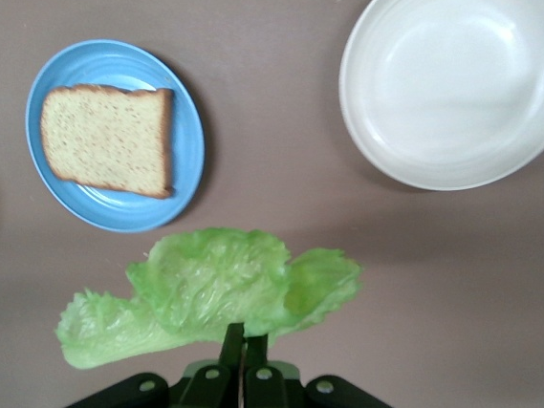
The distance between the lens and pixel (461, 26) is 32.6 centimetres.
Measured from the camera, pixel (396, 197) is 38.2 centimetres away.
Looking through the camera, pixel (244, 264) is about 15.6 centimetres away.
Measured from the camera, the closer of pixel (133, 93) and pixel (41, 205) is pixel (133, 93).
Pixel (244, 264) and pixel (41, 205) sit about 40.5 centimetres from each other.
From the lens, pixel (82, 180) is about 41.0 centimetres away.
